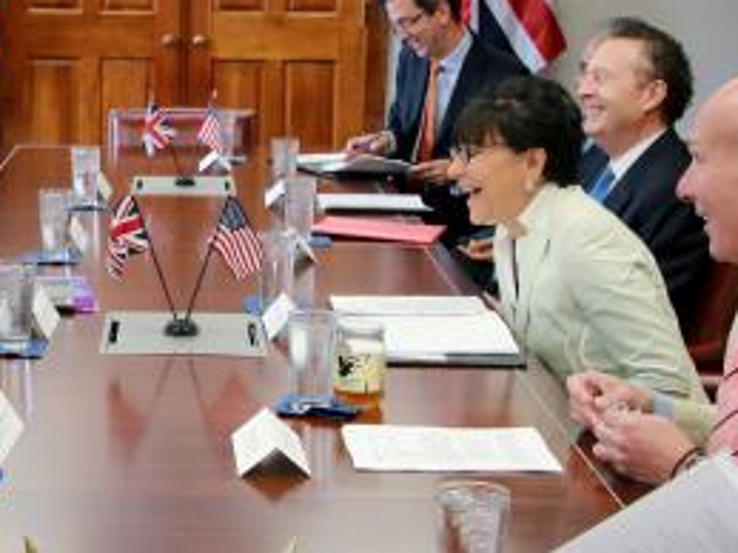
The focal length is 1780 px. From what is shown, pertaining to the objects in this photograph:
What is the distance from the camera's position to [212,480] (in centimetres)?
220

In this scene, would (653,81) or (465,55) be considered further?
(465,55)

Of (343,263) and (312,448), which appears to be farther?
(343,263)

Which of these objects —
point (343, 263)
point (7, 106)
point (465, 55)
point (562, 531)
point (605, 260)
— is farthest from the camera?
point (7, 106)

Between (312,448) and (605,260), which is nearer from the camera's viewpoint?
(312,448)

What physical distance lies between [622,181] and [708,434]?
4.68 feet

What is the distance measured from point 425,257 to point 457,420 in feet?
4.50

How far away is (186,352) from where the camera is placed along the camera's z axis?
9.48 feet

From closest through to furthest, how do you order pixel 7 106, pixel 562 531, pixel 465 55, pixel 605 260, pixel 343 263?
pixel 562 531 < pixel 605 260 < pixel 343 263 < pixel 465 55 < pixel 7 106

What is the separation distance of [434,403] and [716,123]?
0.57 metres

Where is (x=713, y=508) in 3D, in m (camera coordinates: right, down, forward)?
(0.26, 0.18, 1.41)

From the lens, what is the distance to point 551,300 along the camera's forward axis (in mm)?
3078

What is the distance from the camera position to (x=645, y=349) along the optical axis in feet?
9.62

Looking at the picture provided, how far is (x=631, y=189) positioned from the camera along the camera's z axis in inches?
154

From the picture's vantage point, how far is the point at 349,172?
5.33 meters

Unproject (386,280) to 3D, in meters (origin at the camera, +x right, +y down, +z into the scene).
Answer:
(0.03, 0.01, 3.58)

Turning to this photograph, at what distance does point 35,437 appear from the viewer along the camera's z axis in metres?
2.36

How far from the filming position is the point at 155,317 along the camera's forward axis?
10.3 feet

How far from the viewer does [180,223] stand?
422 centimetres

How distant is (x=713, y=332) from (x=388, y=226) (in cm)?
82

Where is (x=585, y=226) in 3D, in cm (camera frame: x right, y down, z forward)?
(37, -9, 308)

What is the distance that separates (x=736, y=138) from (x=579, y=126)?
1010 mm

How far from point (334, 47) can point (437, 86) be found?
8.99 feet
